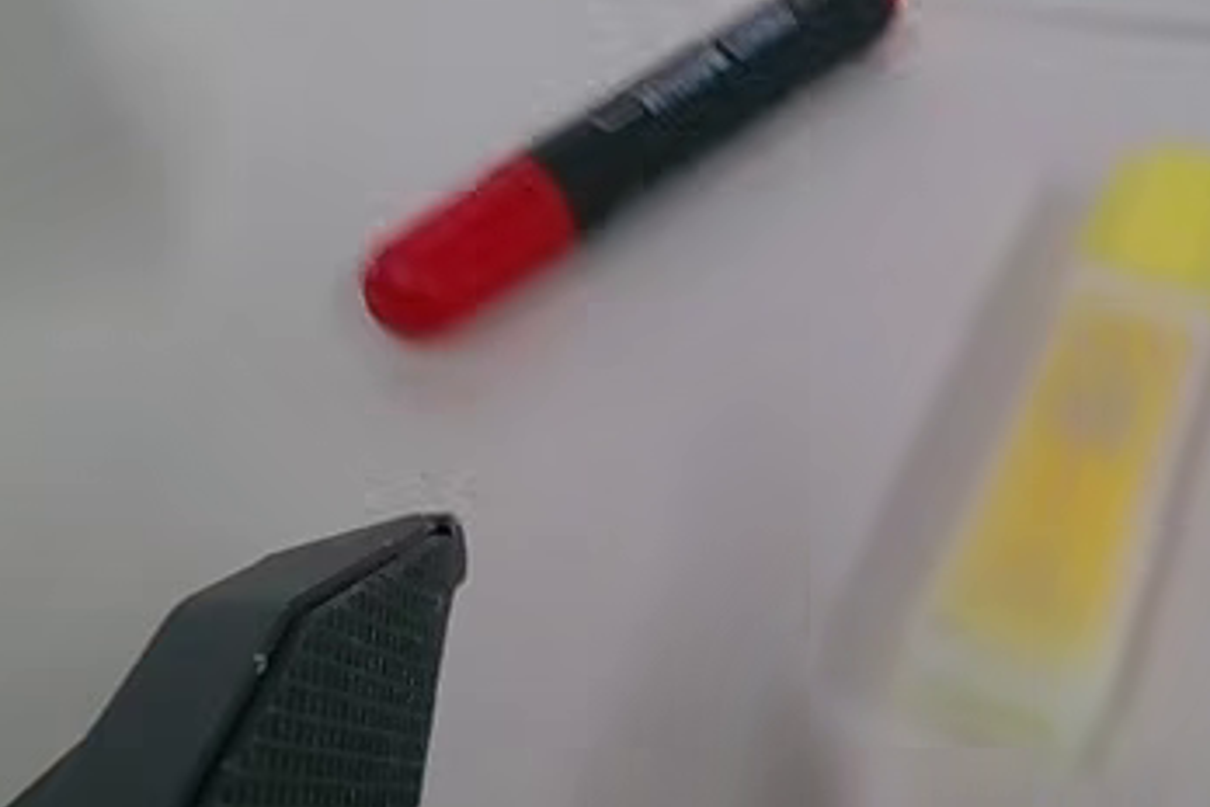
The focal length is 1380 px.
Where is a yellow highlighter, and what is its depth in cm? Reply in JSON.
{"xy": [1037, 582], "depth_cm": 16.6}
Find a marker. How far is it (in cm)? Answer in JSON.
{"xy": [505, 227], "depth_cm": 20.4}
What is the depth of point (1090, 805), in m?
0.145
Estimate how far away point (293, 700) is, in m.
0.071
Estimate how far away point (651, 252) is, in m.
0.217
